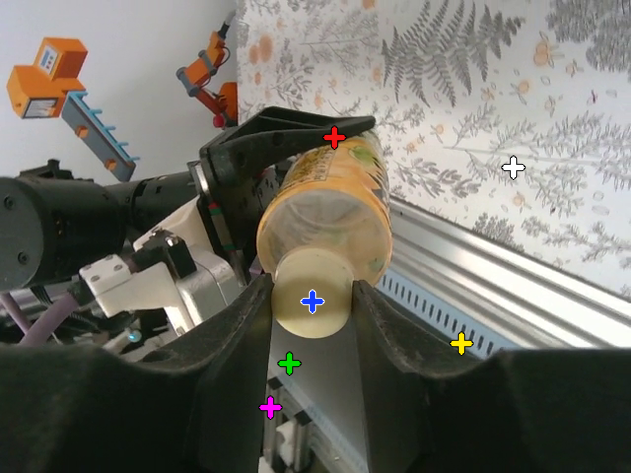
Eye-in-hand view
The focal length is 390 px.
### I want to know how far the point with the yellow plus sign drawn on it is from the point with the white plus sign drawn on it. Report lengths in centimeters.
20.5 centimeters.

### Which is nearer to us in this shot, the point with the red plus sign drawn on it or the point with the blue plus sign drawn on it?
The point with the blue plus sign drawn on it.

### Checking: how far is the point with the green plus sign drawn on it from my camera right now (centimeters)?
80.6 centimeters.

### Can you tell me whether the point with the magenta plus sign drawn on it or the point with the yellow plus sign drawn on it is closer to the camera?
The point with the yellow plus sign drawn on it.

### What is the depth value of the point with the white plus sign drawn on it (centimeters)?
34.5 centimeters.

